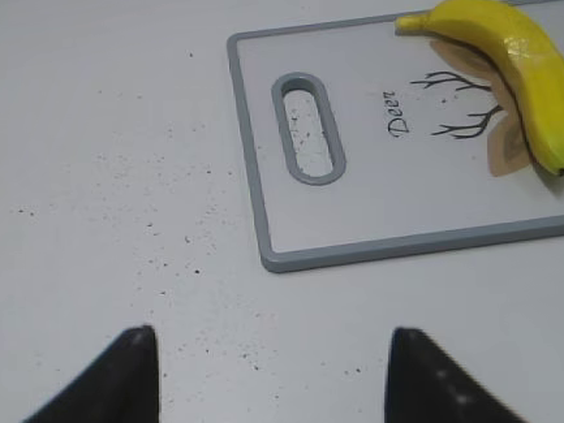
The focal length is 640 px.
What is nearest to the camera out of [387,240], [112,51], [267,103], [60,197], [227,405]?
[227,405]

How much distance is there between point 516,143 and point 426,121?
6.1 cm

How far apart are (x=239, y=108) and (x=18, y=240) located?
179 millimetres

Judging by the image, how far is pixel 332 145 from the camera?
1.454ft

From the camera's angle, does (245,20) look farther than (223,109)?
Yes

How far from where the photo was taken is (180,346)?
0.361 m

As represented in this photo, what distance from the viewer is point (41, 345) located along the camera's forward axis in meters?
0.363

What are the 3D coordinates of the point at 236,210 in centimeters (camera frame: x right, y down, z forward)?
(-3.0, -0.1, 41.8)

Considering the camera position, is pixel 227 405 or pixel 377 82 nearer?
pixel 227 405

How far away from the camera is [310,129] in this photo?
0.457 m

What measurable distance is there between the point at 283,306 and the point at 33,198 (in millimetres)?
188

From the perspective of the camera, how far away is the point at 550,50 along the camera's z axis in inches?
17.51

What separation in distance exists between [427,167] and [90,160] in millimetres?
233

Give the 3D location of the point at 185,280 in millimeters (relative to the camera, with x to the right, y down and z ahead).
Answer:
(-59, 42, 387)

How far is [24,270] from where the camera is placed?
39.3cm

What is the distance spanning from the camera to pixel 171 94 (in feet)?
1.593

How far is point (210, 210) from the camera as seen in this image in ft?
1.373

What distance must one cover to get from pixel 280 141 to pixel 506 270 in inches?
6.72

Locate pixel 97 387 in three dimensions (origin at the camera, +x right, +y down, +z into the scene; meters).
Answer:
(-0.027, 0.025, 0.092)

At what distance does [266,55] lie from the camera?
1.656 feet

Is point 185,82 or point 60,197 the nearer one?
point 60,197

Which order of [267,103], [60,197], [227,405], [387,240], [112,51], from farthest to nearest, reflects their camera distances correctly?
1. [112,51]
2. [267,103]
3. [60,197]
4. [387,240]
5. [227,405]

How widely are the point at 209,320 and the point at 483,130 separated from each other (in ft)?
0.755
